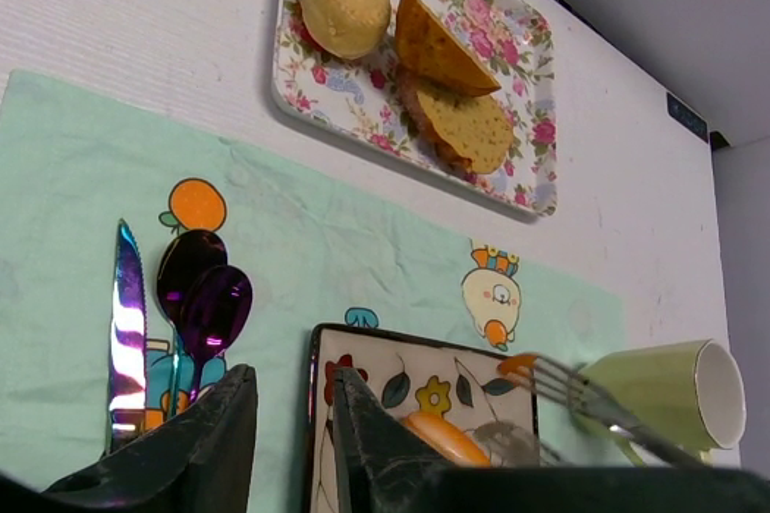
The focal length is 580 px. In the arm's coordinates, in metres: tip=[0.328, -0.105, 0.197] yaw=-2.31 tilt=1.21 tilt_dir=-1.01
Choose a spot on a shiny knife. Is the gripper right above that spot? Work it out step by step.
Shiny knife: pixel (128, 324)
Going straight down, the gripper lands at: (103, 417)
Offset right in the picture ≈ 0.008 m
Offset up in the picture ≈ 0.049 m
Picture right, in the arm's axes = (cos(yaw), sin(yaw)) = (cos(-2.31), sin(-2.31)) = (-0.674, -0.739)
Picture up, in the arm's axes = (-sin(yaw), cos(yaw)) = (0.739, -0.674)
Move = offset right × picture right + offset up × picture up = 0.008 × (-0.674, -0.739) + 0.049 × (0.739, -0.674) = (0.031, -0.039) m
New position = tip + move = (0.328, -0.105) + (0.031, -0.039) = (0.359, -0.144) m
Length of the move = √(0.031² + (-0.039)²) = 0.050 m
Lined up (within 0.02 m)? 0.050 ≥ 0.02, so no
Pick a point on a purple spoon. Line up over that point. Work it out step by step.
Purple spoon: pixel (207, 309)
Going straight down, the gripper lands at: (103, 417)
Offset right in the picture ≈ 0.044 m
Offset up in the picture ≈ 0.058 m
Picture right, in the arm's axes = (cos(yaw), sin(yaw)) = (cos(-2.31), sin(-2.31)) = (-0.674, -0.739)
Picture up, in the arm's axes = (-sin(yaw), cos(yaw)) = (0.739, -0.674)
Move = offset right × picture right + offset up × picture up = 0.044 × (-0.674, -0.739) + 0.058 × (0.739, -0.674) = (0.013, -0.072) m
New position = tip + move = (0.328, -0.105) + (0.013, -0.072) = (0.341, -0.177) m
Length of the move = √(0.013² + (-0.072)²) = 0.073 m
Lined up to begin with (within 0.02 m)? 0.073 ≥ 0.02, so no
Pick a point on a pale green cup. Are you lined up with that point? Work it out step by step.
Pale green cup: pixel (671, 390)
Going straight down, the gripper lands at: (103, 417)
Offset right in the picture ≈ 0.382 m
Offset up in the picture ≈ 0.028 m
Picture right, in the arm's axes = (cos(yaw), sin(yaw)) = (cos(-2.31), sin(-2.31)) = (-0.674, -0.739)
Picture up, in the arm's axes = (-sin(yaw), cos(yaw)) = (0.739, -0.674)
Move = offset right × picture right + offset up × picture up = 0.382 × (-0.674, -0.739) + 0.028 × (0.739, -0.674) = (-0.237, -0.301) m
New position = tip + move = (0.328, -0.105) + (-0.237, -0.301) = (0.091, -0.406) m
Length of the move = √((-0.237)² + (-0.301)²) = 0.383 m
Lined up (within 0.02 m)? 0.383 ≥ 0.02, so no
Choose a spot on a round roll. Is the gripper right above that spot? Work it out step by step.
Round roll: pixel (343, 6)
Going straight down, the gripper lands at: (103, 417)
Offset right in the picture ≈ 0.115 m
Offset up in the picture ≈ 0.267 m
Picture right, in the arm's axes = (cos(yaw), sin(yaw)) = (cos(-2.31), sin(-2.31)) = (-0.674, -0.739)
Picture up, in the arm's axes = (-sin(yaw), cos(yaw)) = (0.739, -0.674)
Move = offset right × picture right + offset up × picture up = 0.115 × (-0.674, -0.739) + 0.267 × (0.739, -0.674) = (0.120, -0.265) m
New position = tip + move = (0.328, -0.105) + (0.120, -0.265) = (0.448, -0.370) m
Length of the move = √(0.120² + (-0.265)²) = 0.291 m
Lined up (within 0.02 m)? 0.291 ≥ 0.02, so no
